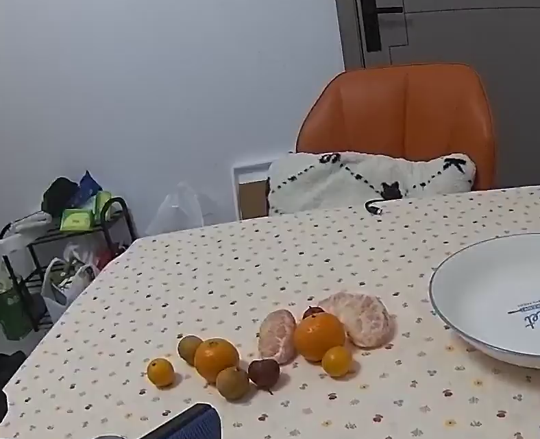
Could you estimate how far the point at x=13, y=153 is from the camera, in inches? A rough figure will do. The point at x=13, y=153 is at a depth of 87 inches.
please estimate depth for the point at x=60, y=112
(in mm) The point at x=60, y=112 lies at roughly 2087 millimetres from the camera.
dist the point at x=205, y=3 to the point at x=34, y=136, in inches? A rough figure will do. The distance of the point at x=205, y=3 from the point at x=34, y=136 is about 38 inches.
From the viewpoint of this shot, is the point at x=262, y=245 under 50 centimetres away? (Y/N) N.
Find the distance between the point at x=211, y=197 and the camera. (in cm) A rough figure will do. The distance between the lens and the point at x=211, y=197 is 209 centimetres.
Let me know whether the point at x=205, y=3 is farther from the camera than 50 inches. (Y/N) Y.
